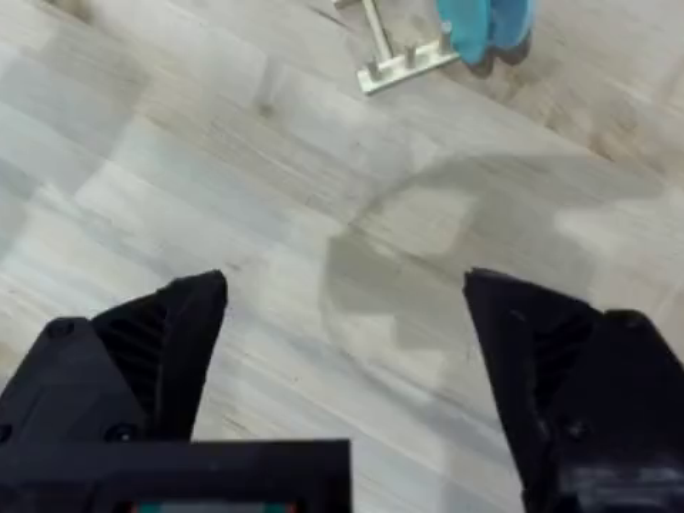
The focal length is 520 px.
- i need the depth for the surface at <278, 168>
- That's 42 centimeters.
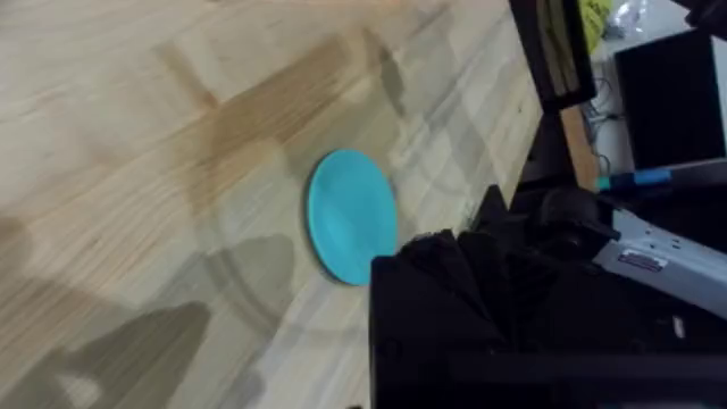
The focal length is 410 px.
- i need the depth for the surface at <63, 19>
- That's 21 centimeters.
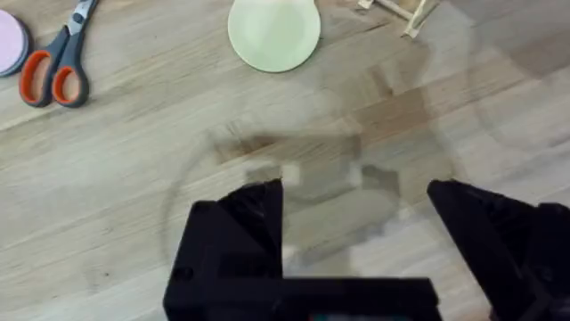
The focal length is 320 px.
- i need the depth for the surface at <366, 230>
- That's 41 centimeters.
